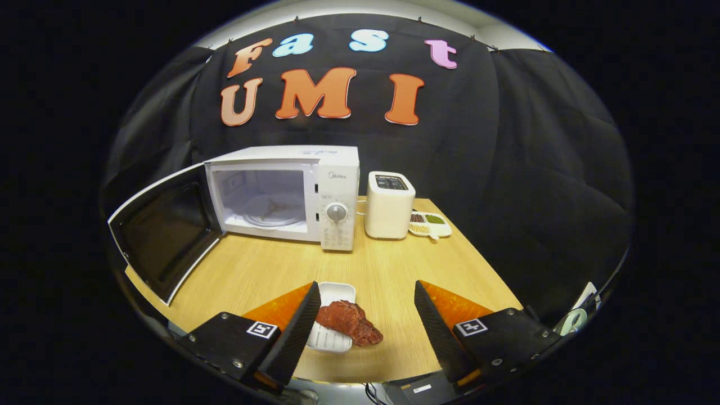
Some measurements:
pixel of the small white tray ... (330, 341)
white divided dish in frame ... 1.
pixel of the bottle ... Not visible.
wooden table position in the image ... (394, 264)
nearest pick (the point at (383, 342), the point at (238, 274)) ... The point at (383, 342).
